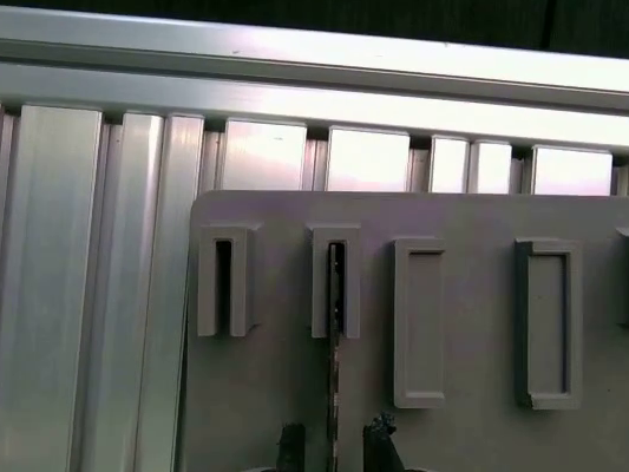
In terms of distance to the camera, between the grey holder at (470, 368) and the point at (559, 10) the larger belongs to the point at (559, 10).
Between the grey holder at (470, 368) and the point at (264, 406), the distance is three inches.
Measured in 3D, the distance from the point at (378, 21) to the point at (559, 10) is sixteen inches.
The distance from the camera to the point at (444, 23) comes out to forty-one inches.
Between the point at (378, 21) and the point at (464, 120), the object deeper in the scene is the point at (378, 21).
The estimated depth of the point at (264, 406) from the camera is seven inches.
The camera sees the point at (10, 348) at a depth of seven inches.
